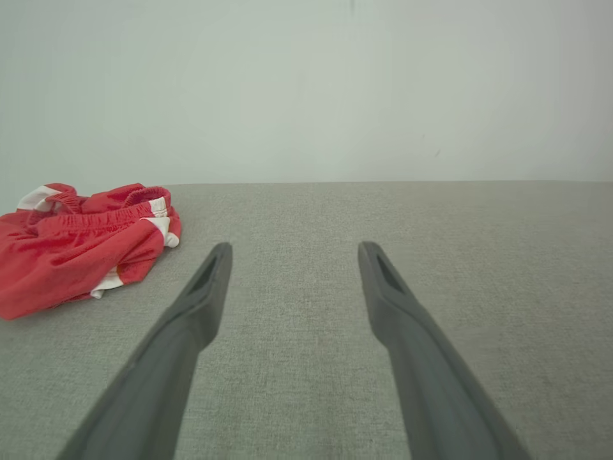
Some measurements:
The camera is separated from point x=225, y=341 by 21.4 centimeters.
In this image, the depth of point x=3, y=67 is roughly 52.3 centimeters.
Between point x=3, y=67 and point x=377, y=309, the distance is 79.1 centimeters.
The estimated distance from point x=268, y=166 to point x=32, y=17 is 47.6 centimeters.
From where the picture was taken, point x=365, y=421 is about 17.3 centimeters away.
